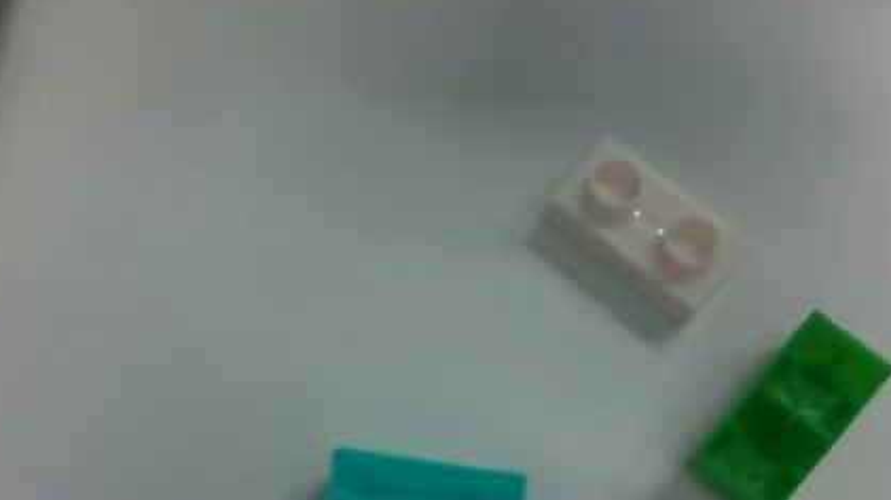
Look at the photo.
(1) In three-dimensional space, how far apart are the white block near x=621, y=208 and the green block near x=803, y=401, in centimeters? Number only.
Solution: 4.4
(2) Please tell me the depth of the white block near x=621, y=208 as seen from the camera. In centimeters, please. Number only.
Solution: 21.9
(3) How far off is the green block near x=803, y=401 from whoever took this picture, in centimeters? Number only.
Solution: 21.2
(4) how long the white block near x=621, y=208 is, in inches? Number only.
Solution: 1.2
